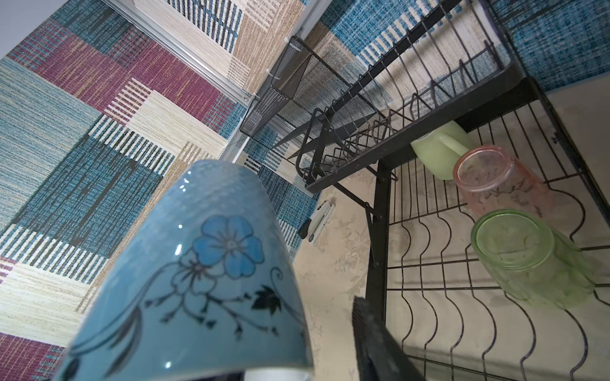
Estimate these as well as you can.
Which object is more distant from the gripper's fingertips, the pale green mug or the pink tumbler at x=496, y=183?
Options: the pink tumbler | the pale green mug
the pale green mug
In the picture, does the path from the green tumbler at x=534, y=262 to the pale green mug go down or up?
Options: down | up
up
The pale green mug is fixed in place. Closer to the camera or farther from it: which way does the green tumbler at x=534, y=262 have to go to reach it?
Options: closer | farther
farther
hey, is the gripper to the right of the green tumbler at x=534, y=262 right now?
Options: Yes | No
No
